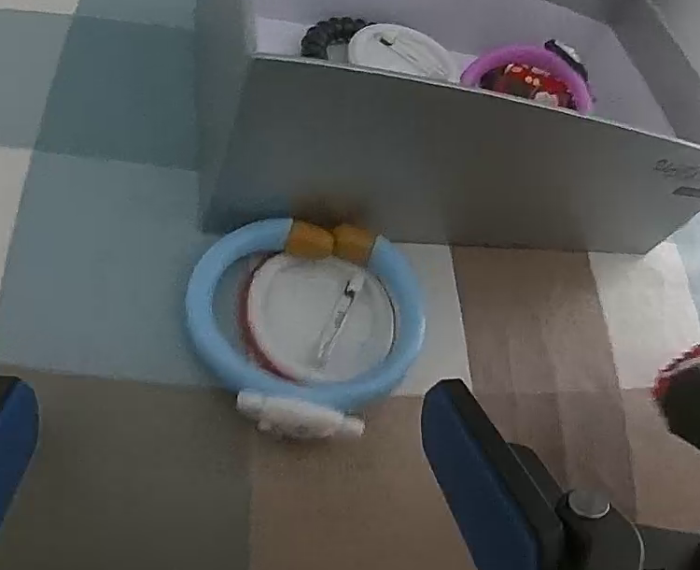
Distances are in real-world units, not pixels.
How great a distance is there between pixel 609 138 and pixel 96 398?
0.14m

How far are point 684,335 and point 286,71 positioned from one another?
19.2 centimetres

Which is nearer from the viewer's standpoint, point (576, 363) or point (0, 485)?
point (0, 485)

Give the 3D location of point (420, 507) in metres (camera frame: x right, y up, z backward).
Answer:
(0.020, -0.056, -0.138)

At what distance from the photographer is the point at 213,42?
0.460 ft

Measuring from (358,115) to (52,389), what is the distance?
3.58 inches

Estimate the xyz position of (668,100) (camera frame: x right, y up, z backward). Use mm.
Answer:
(133, 69, -199)

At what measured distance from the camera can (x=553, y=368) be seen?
6.83 inches

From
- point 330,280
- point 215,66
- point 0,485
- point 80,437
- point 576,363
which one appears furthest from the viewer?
point 576,363

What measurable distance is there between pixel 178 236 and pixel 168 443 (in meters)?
0.05

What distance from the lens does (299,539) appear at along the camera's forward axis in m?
0.12

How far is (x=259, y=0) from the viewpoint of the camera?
0.602 feet

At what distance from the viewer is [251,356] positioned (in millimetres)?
139

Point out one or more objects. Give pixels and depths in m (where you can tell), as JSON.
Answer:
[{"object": "light blue bracelet", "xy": [204, 312]}, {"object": "open grey box", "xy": [414, 183], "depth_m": 0.143}, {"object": "purple bracelet", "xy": [485, 64]}]

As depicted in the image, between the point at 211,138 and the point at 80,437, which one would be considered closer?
the point at 80,437

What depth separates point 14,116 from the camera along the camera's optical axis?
0.460 feet

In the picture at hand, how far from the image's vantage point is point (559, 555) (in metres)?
0.07

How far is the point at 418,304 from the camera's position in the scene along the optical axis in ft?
0.49
